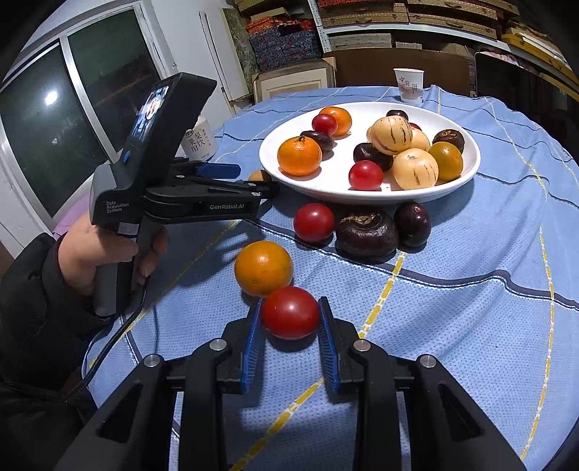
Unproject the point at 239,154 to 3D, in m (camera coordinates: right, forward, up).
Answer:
(-0.085, 0.341, 0.153)

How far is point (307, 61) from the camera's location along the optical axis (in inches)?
45.15

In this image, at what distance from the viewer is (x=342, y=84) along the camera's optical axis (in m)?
1.10

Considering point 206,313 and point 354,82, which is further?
point 354,82

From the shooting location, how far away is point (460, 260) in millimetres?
126

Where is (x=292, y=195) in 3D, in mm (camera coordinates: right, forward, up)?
(2, 225, 53)

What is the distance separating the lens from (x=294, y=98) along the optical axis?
22.56 inches

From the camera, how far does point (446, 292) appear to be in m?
0.12

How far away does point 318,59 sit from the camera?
102.5 cm

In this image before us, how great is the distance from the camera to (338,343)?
0.265 feet

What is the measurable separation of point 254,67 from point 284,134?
65.37 inches

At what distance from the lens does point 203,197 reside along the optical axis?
0.434 ft

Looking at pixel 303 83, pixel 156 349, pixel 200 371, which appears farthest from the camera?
pixel 303 83

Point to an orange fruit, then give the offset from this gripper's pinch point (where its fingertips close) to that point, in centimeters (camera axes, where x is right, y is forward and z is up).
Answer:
(263, 268), offset (-1.7, 0.1, 2.4)

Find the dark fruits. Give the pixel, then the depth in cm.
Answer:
(367,234), 14.0 cm

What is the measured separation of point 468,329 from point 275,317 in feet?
0.37

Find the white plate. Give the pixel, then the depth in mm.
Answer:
(467, 170), 140 mm

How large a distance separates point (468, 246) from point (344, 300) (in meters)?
0.11

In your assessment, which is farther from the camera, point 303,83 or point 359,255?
point 303,83

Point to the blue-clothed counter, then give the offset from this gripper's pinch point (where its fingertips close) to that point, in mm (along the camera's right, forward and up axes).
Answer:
(470, 326), offset (106, -35, -11)

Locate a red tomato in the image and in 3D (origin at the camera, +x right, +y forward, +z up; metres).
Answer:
(290,312), at (0.000, 0.106, -0.032)

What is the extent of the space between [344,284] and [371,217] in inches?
2.02
